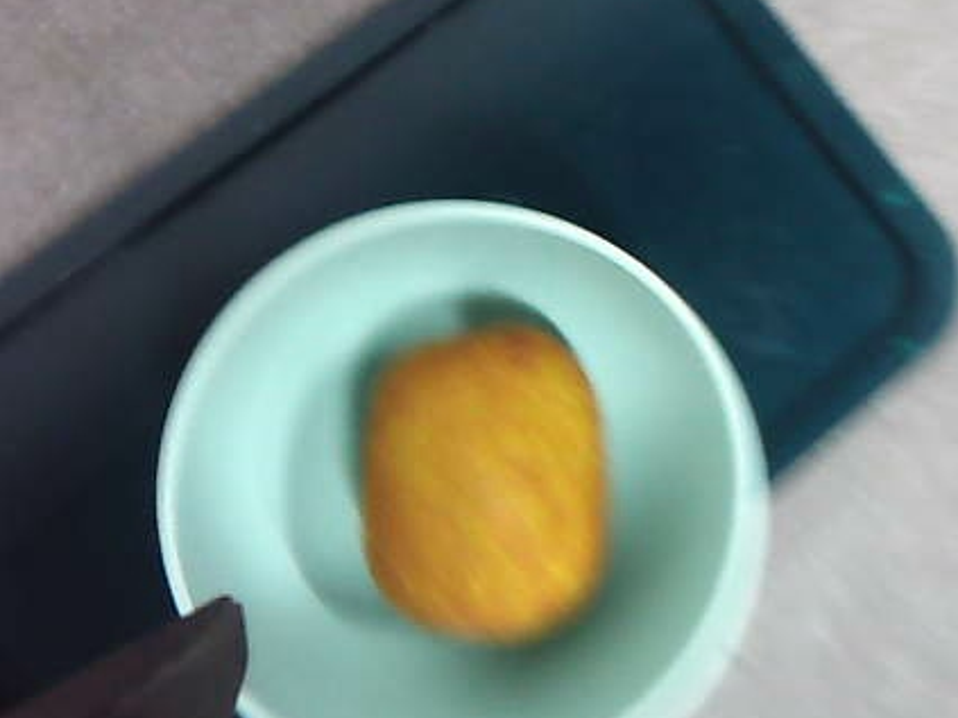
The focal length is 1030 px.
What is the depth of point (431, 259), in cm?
23.9
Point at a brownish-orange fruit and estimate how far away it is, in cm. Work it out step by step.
Position in the image: (485, 497)
Opposite edges: (484, 329), (484, 639)
Size in pixels = 639 - 329 = 310 px
Real size ≈ 7.1 cm
Distance from the camera = focal length × real size / size in pixels = 1030 × 7.1 / 310 = 23.6 cm
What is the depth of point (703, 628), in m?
0.22
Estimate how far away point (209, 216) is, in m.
0.27
